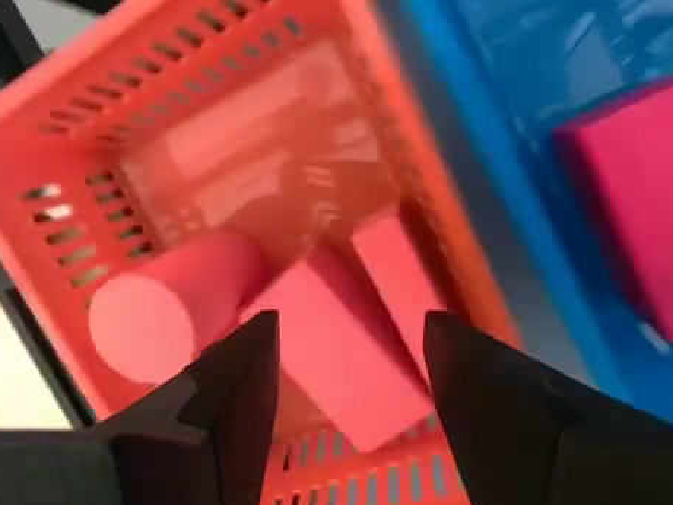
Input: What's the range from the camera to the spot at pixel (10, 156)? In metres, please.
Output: 0.125
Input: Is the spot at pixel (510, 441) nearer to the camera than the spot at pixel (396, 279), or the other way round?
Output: spot at pixel (510, 441)
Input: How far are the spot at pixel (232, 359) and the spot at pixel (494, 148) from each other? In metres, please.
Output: 0.066
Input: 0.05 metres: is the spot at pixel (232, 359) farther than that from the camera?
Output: Yes
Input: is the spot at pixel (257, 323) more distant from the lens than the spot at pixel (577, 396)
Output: Yes
